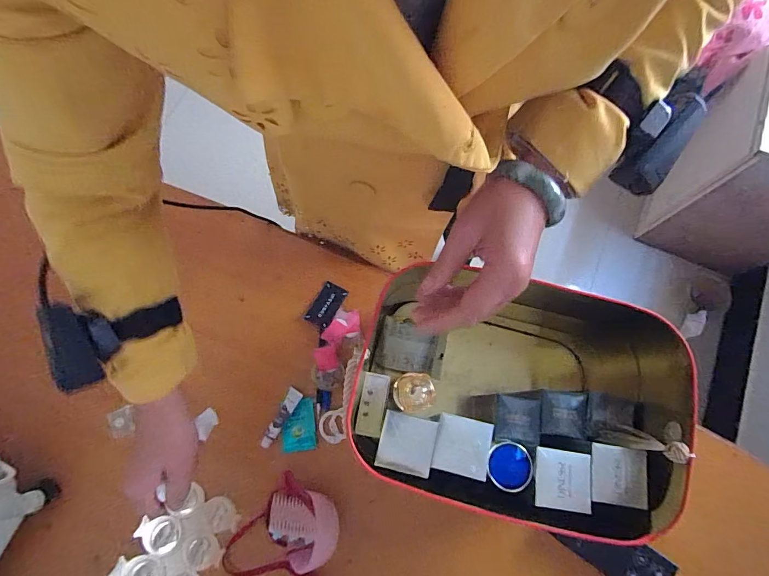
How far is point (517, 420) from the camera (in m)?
0.42
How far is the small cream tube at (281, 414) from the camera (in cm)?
56.1
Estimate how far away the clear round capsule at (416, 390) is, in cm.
42.9
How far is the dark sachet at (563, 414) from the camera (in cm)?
43.3
